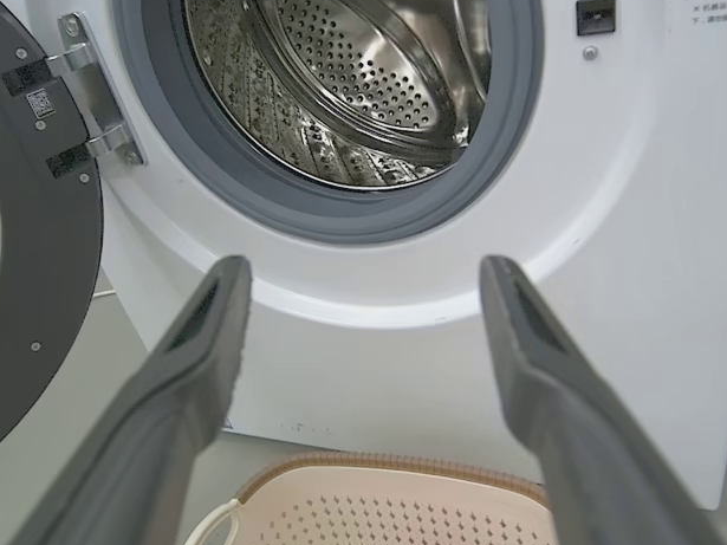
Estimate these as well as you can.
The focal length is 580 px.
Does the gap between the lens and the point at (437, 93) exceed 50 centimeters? Yes.
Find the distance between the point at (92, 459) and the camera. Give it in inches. That's 2.8 inches.
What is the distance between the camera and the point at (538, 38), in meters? It's about 0.369 meters away.
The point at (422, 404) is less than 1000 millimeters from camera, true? Yes.
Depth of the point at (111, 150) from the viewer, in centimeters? I'd say 54.0 centimeters.
